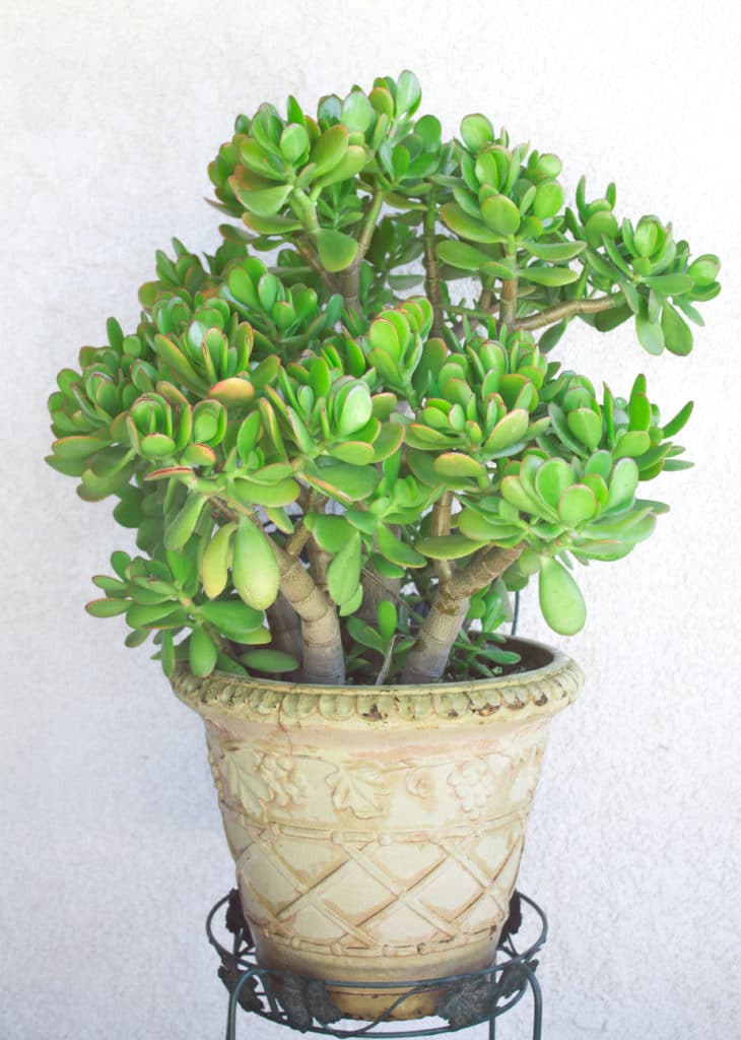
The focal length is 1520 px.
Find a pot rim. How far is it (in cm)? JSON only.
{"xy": [390, 699], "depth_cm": 110.9}
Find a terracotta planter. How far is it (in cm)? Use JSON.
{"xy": [380, 817], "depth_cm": 113.2}
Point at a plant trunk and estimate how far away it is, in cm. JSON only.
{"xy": [452, 613], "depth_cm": 116.5}
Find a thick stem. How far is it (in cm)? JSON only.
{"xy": [307, 609], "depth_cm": 115.1}
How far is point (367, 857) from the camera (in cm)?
114.0
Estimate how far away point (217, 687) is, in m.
1.163
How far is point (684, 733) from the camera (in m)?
1.526
